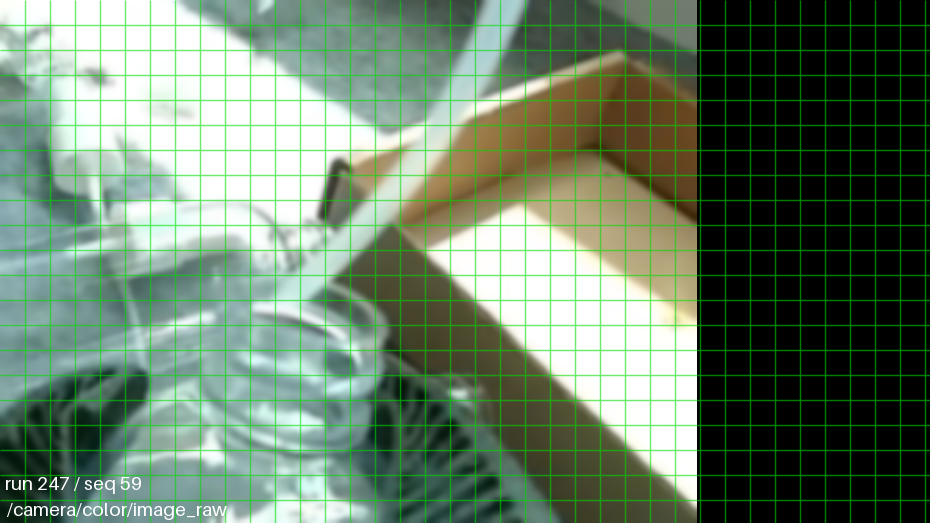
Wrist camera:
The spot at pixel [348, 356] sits 4.2 inches from the camera.
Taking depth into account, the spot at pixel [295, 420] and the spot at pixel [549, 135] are 10.0 inches apart.
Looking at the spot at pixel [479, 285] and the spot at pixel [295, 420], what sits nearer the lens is the spot at pixel [295, 420].
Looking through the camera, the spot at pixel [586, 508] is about 9.0 inches away.
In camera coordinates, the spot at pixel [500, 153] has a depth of 12.5 inches.
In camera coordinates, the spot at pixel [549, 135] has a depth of 13.2 inches.
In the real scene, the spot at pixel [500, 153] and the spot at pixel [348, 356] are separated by 8.9 inches, point to point.
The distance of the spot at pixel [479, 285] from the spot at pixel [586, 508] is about 3.4 inches.
